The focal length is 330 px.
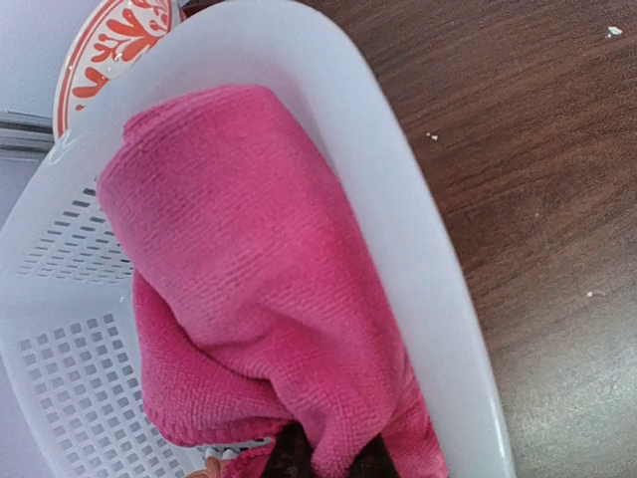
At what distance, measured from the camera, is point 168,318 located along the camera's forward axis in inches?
2.96

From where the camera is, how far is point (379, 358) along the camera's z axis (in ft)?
0.23

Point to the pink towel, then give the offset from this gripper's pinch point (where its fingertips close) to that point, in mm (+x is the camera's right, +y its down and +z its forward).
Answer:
(249, 279), offset (-17, -47, -26)

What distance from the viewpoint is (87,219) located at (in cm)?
12.0

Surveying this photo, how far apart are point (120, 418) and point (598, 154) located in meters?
0.33

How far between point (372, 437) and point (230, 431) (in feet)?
0.12

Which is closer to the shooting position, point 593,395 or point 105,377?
point 593,395

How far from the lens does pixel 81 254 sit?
0.487 ft

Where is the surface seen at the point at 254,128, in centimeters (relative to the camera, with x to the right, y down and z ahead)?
(-1.6, -2.6, 6.8)

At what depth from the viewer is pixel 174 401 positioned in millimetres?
71

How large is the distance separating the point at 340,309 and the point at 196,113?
0.05 meters

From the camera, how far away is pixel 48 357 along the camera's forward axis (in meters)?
0.16

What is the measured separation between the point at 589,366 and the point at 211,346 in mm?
177

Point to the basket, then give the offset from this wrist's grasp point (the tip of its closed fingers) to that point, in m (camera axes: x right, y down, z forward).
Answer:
(403, 214), offset (0.011, -0.059, -0.039)

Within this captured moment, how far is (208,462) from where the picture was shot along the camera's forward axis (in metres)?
0.19

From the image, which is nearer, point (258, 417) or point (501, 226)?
point (258, 417)

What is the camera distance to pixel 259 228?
67mm

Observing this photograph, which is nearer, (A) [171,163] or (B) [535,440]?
(A) [171,163]

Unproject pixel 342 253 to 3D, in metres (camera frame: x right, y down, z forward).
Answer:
(0.003, 0.001, 0.072)
